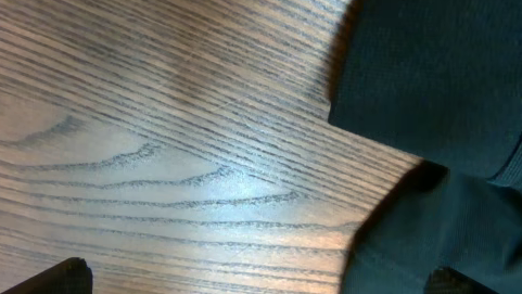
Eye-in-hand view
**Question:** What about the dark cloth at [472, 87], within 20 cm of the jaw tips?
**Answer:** yep

